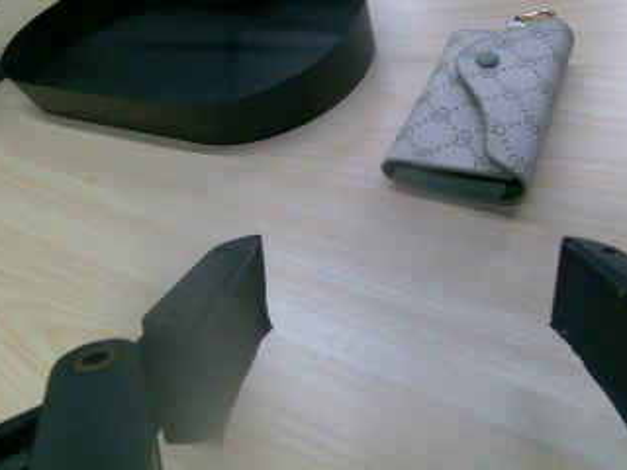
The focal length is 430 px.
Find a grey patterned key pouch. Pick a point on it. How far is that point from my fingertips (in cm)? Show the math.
Where the fingertips would meet: pixel (405, 259), depth ~ 11.2 cm
Grey patterned key pouch: pixel (463, 153), depth ~ 17.8 cm
Forward = object depth - fingertip depth = 17.8 - 11.2 = 6.6 cm
Right of the fingertips ~ 2.9 cm
Down from the fingertips ~ -4.0 cm
Straight-line distance = sqrt(forward**2 + right**2 + down**2) = sqrt(6.6**2 + 2.9**2 + (-4.0)**2) = 8.2 cm
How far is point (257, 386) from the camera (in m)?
0.158
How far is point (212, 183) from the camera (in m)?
0.229
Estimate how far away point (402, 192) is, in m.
0.199
